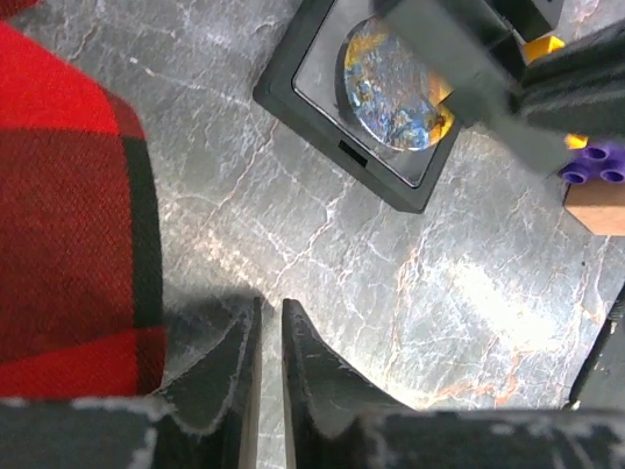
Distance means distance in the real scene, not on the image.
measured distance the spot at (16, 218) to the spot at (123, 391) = 3.9 cm
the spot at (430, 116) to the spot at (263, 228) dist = 6.4 cm
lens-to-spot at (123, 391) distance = 9.4 cm
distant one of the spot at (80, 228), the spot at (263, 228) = The spot at (263, 228)
